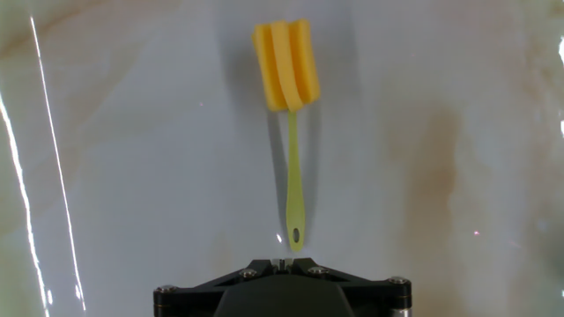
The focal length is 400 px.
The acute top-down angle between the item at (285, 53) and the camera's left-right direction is 80°.
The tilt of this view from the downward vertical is 1°.
